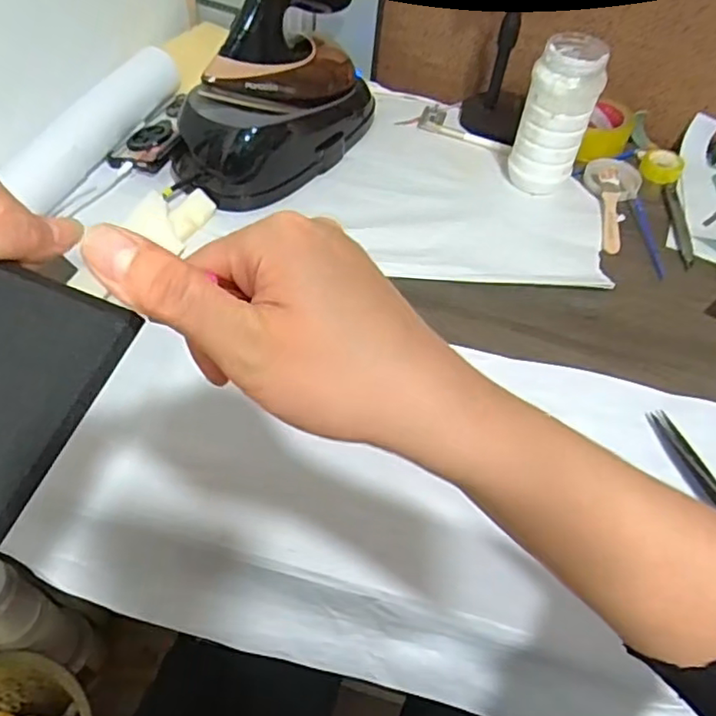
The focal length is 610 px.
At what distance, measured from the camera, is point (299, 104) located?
0.72 meters

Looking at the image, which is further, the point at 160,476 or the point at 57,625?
the point at 57,625

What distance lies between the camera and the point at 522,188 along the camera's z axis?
0.79 meters

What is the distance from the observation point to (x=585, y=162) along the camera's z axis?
31.96 inches

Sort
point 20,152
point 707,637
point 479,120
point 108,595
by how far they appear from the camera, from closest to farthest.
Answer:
1. point 707,637
2. point 108,595
3. point 20,152
4. point 479,120

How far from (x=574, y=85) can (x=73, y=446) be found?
0.62 m

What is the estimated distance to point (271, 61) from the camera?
69.2 cm

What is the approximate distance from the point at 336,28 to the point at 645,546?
2.769 feet

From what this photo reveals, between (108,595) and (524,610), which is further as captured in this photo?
(108,595)

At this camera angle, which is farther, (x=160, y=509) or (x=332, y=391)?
(x=160, y=509)

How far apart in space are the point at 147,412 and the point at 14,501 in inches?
14.33

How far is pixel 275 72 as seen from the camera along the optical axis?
69.4 centimetres

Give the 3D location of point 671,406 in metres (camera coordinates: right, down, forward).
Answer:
(0.313, 0.048, 0.613)

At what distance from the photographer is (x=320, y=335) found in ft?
0.64

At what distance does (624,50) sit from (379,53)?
343mm

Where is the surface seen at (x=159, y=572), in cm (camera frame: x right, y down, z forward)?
(-16.3, 17.6, 50.4)

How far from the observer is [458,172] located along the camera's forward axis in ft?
2.63

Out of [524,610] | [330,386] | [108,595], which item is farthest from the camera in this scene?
[108,595]

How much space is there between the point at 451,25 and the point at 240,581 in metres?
0.79

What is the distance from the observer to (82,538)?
0.52 metres

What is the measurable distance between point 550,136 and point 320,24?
37.7 cm

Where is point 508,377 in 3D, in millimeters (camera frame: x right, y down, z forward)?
(179, 23, 733)

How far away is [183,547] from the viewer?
0.50 meters
